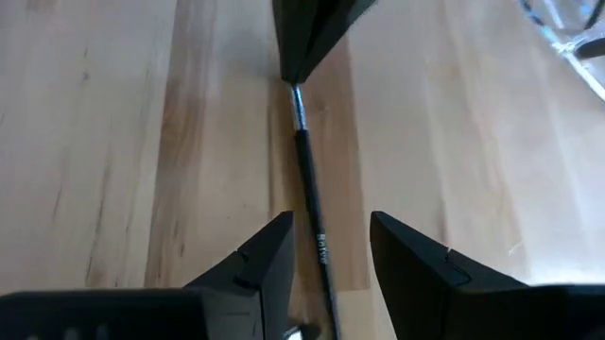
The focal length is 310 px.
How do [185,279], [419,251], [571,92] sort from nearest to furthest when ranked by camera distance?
[419,251] → [185,279] → [571,92]

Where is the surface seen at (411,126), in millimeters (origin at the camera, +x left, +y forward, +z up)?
(-54, 161, 23)

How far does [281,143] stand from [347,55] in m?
0.065

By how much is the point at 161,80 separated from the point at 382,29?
12.4cm

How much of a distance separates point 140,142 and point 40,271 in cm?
5.4

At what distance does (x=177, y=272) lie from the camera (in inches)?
4.39

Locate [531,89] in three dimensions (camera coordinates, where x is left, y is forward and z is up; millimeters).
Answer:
(-145, 197, 53)

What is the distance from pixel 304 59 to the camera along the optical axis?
0.435ft

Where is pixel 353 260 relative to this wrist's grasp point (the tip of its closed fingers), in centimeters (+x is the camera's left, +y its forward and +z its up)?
(-0.9, 2.1, -2.0)

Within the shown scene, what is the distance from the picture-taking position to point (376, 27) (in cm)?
17.7

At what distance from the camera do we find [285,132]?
14.1cm

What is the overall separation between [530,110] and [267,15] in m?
0.169

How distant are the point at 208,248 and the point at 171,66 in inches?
3.21

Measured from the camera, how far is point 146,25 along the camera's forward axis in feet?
0.455

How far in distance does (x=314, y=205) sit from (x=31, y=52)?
0.130 m

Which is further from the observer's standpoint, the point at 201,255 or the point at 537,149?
the point at 537,149

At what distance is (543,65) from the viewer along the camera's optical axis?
0.208 meters

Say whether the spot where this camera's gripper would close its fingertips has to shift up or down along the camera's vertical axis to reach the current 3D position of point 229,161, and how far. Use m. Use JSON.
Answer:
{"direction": "up", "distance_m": 0.022}

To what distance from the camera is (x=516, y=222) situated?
0.160 m

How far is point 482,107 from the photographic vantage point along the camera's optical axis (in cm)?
18.0

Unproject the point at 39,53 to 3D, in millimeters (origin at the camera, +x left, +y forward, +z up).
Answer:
(108, 122, 47)

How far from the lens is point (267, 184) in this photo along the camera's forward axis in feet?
0.430

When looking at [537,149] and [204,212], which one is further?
[537,149]

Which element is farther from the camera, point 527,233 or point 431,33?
point 431,33

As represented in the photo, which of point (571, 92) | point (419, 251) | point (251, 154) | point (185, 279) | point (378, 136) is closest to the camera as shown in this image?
point (419, 251)

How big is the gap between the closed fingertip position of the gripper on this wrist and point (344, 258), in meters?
0.028

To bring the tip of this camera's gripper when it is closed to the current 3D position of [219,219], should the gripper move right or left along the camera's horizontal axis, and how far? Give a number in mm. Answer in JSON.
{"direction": "left", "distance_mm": 45}
